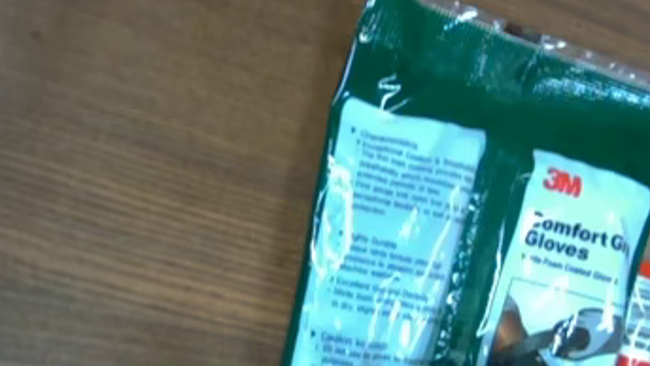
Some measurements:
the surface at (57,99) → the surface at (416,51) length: 118 mm.
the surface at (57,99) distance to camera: 191 mm.
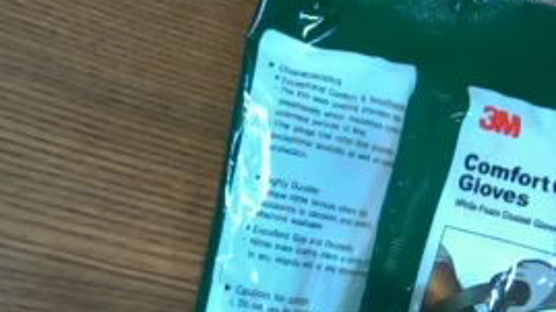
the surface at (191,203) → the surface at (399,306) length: 74 mm.
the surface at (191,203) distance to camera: 206 mm.
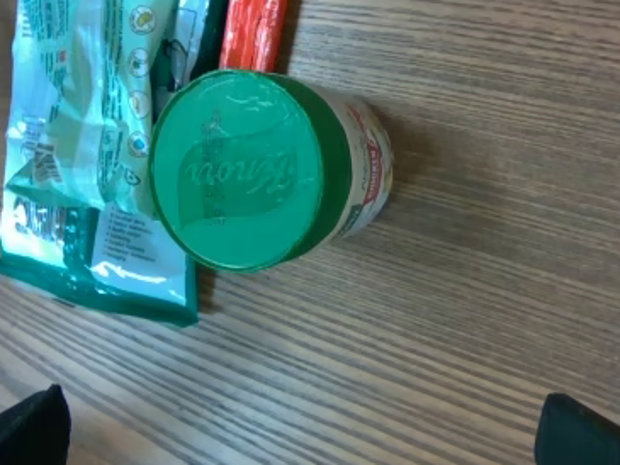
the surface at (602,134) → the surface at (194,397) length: 235 mm.
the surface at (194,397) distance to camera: 302 mm.
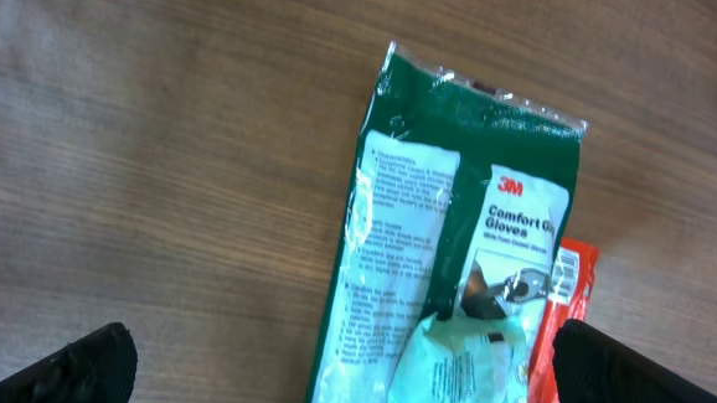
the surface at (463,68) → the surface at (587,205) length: 118 mm.
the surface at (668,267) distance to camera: 277 mm.
